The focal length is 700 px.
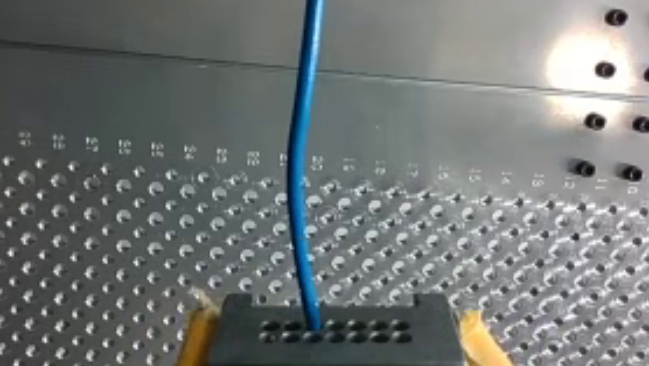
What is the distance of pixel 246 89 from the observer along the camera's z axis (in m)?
0.430

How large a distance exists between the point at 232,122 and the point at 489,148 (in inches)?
6.29

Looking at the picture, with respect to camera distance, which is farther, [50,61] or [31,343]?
[31,343]

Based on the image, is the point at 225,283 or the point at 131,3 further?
the point at 225,283

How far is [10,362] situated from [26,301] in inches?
1.86

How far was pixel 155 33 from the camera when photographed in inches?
16.63

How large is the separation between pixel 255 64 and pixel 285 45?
21 mm

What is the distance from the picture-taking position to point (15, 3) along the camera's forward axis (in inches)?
16.45

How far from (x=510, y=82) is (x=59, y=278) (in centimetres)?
31.2

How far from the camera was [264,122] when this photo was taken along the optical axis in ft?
1.428

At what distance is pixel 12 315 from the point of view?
463 mm

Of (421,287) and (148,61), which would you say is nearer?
(148,61)

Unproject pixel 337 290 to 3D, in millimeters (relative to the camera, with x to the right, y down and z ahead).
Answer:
(9, 72, 464)

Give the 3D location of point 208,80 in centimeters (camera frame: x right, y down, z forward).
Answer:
(-7.0, -6.2, 42.9)

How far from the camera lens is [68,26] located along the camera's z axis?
42.1 cm

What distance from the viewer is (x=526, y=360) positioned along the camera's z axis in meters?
0.474

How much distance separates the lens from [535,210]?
45.0 cm

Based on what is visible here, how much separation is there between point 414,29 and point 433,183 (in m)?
0.094

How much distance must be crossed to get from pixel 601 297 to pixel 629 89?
136 mm

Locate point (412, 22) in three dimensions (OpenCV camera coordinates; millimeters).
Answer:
(51, -94, 422)

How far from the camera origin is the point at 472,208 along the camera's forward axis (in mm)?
451
